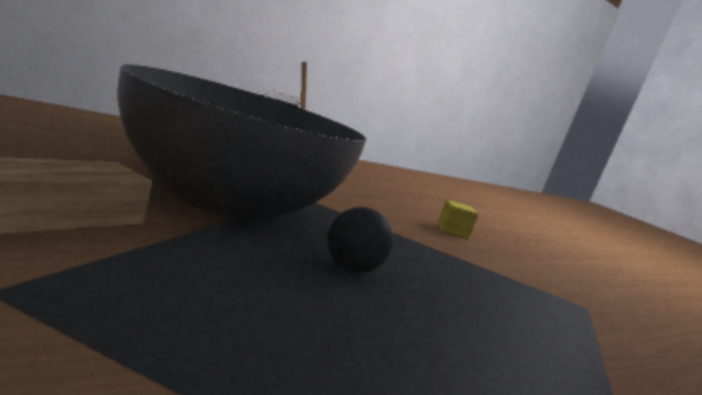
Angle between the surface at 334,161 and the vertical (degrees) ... 9
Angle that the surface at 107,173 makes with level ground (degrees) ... 2
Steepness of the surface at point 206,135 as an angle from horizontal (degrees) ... 80
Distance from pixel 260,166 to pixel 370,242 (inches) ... 3.0
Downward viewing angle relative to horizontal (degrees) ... 11
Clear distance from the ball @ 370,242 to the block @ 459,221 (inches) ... 7.6
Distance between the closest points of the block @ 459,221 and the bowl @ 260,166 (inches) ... 5.7
